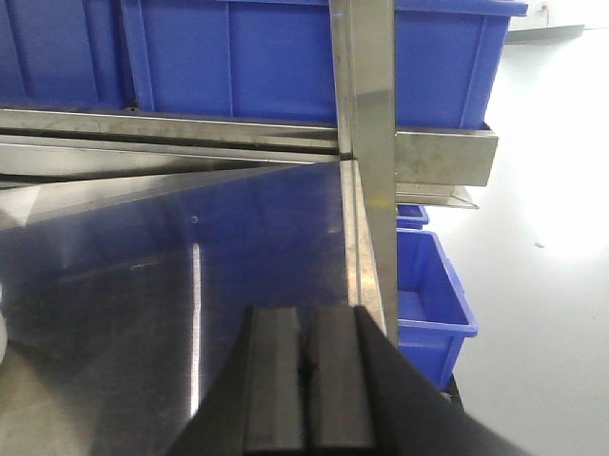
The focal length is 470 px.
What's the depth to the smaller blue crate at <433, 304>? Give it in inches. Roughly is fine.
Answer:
43 inches
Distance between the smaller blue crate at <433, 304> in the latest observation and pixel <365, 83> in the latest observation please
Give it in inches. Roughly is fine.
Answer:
28 inches
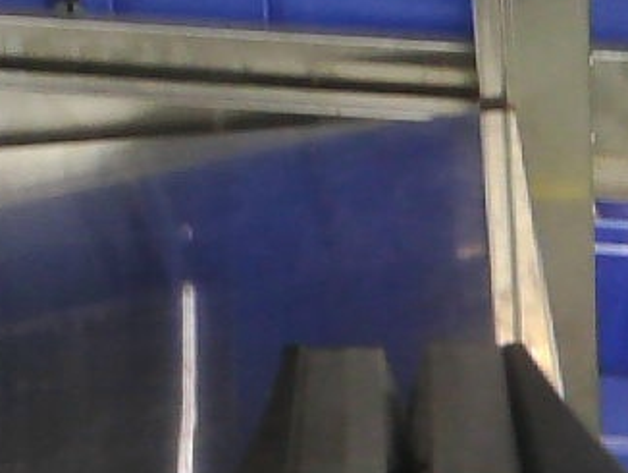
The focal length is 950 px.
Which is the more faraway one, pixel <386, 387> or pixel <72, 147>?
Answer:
pixel <72, 147>
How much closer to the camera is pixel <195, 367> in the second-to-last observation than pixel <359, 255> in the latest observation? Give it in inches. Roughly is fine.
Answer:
7 inches
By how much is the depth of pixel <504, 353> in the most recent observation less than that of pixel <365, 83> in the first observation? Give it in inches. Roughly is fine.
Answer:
15 inches
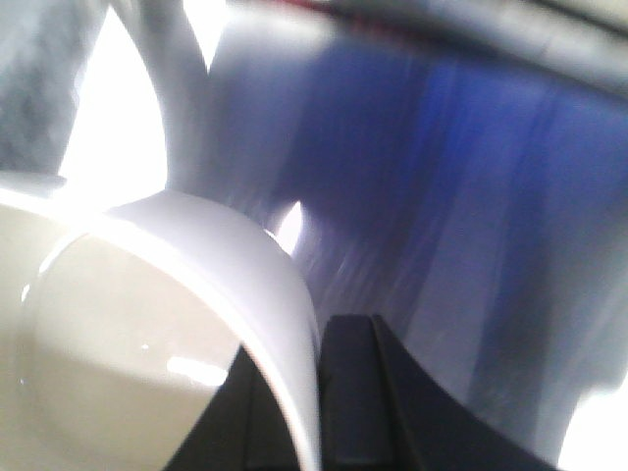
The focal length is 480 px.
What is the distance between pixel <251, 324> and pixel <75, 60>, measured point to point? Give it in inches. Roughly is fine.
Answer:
14 inches
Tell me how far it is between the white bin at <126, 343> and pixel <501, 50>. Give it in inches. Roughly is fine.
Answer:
13 inches
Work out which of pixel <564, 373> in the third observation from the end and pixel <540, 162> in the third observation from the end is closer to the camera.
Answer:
pixel <564, 373> in the third observation from the end
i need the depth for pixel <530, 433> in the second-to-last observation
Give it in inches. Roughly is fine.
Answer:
4 inches
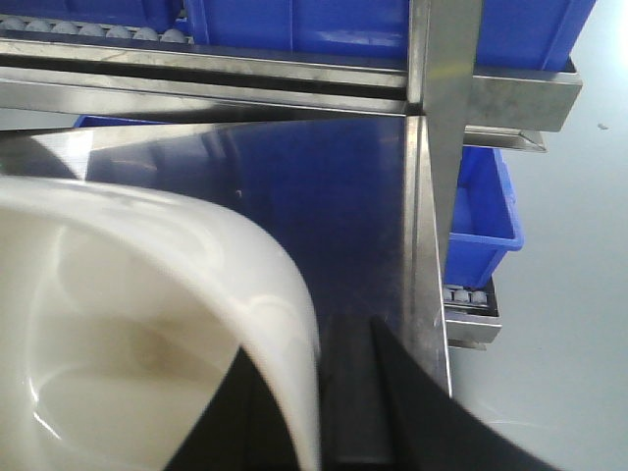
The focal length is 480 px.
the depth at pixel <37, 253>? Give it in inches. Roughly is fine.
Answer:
6 inches
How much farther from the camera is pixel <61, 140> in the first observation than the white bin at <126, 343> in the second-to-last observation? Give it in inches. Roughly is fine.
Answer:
15 inches
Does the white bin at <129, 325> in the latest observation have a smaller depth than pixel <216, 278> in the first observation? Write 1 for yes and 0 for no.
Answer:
1
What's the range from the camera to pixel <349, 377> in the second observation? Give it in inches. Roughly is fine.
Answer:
4 inches
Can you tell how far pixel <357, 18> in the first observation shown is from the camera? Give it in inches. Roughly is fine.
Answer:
19 inches
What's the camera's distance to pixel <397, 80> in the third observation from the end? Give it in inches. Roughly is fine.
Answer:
22 inches
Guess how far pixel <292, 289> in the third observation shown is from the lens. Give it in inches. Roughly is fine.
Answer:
4 inches
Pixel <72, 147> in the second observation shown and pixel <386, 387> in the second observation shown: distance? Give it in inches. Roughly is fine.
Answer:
19 inches
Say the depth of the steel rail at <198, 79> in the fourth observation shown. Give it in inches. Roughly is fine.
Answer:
21 inches
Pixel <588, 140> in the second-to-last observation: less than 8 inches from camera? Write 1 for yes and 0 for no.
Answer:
0
